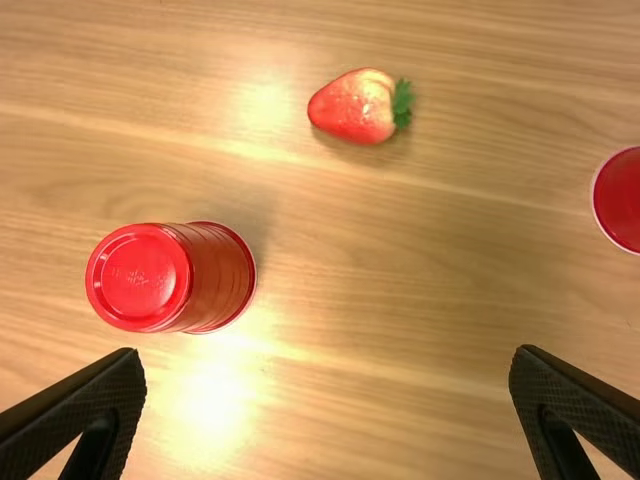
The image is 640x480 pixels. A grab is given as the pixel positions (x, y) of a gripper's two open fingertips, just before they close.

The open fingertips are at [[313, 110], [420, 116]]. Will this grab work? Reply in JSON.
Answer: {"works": false, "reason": "slips"}

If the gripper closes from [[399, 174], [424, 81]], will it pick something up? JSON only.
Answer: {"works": false, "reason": "slips"}

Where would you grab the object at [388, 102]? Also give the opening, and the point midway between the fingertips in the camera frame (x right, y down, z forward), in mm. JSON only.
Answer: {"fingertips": [[347, 158], [374, 66]], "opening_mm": 84, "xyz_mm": [31, -105, 326]}

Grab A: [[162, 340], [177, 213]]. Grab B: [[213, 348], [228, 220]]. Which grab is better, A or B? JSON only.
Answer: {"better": "A", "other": "slips"}

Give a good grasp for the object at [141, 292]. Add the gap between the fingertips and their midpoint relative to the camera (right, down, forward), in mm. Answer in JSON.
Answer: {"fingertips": [[177, 210], [177, 344]], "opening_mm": 86, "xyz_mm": [-93, 24, 250]}

